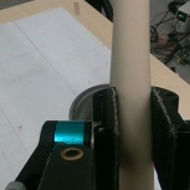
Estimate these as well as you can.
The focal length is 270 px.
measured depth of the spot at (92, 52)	586 millimeters
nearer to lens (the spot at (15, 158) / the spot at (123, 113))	the spot at (123, 113)
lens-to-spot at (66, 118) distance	464 millimeters
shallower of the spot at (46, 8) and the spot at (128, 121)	the spot at (128, 121)
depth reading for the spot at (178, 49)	1622 millimeters
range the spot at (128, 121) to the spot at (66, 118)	367 millimeters
